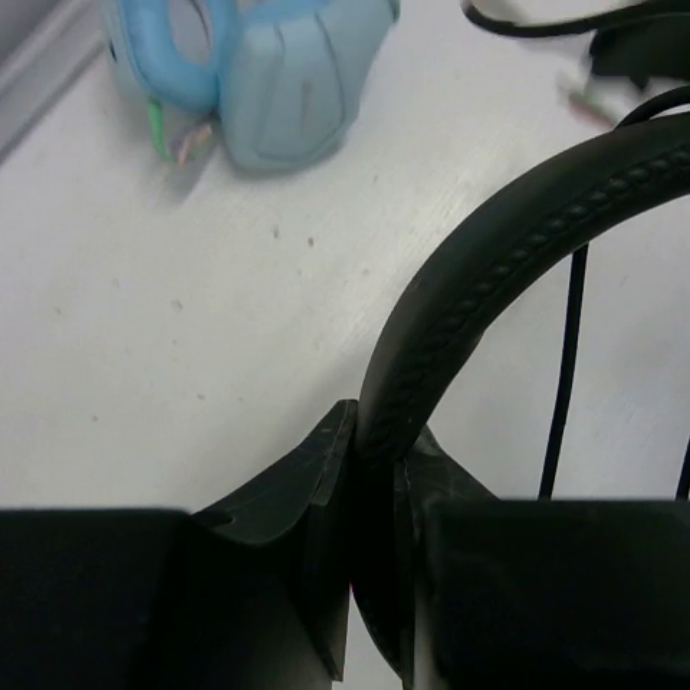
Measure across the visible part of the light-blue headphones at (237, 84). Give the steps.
True size: about 15.1 cm
Endpoints: (121, 84), (362, 84)
Size in pixels = 362 - 121 = 241 px
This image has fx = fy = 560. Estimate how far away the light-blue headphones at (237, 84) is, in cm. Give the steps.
Distance = focal length * true size / size in pixels = 560 * 15.1 / 241 = 35.1 cm
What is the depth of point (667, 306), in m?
0.462
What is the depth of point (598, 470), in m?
0.446
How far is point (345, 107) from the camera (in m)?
0.376
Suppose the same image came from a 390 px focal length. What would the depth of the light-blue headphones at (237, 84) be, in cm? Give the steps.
Distance = focal length * true size / size in pixels = 390 * 15.1 / 241 = 24.4 cm
